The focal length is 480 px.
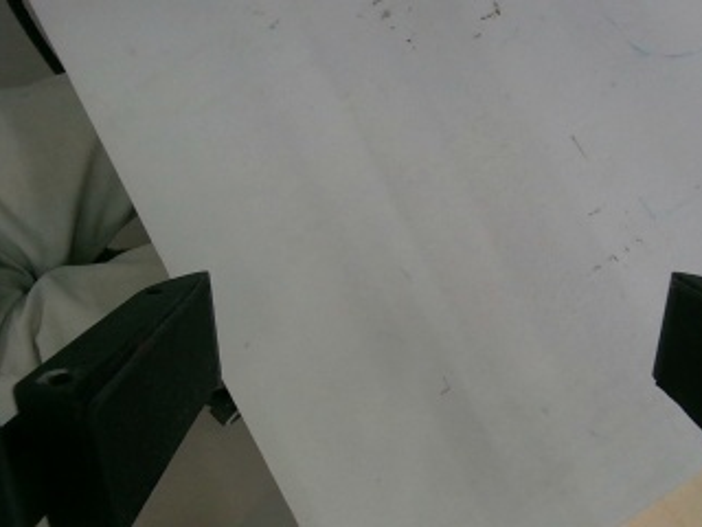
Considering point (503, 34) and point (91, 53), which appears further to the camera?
point (91, 53)

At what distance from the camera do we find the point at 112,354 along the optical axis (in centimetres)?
6.9

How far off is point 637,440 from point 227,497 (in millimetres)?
814

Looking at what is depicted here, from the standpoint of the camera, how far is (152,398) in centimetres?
7.4

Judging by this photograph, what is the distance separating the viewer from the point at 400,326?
25.7cm

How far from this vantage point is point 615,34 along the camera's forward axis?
273mm

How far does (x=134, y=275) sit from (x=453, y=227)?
28.8 cm

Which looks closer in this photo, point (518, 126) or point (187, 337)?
point (187, 337)

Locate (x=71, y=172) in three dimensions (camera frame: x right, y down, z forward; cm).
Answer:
(-24.1, -7.9, 43.4)

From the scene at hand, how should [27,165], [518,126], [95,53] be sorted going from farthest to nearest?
[27,165] → [95,53] → [518,126]

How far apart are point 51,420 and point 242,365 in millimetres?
204

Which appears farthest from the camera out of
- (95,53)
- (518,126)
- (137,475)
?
(95,53)

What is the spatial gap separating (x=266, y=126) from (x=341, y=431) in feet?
0.577

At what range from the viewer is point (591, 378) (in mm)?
243

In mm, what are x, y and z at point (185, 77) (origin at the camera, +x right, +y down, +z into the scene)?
(-97, -110, 291)

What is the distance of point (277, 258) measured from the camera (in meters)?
0.269

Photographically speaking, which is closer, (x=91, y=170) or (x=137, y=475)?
(x=137, y=475)

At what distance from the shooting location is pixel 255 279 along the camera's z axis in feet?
0.880

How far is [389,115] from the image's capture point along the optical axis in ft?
0.908

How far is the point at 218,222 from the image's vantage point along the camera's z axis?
27.5cm

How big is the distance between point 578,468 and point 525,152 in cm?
17.3

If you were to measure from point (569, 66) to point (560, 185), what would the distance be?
2.93 inches

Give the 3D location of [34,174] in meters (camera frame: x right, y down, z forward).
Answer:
(-0.267, -0.075, 0.426)
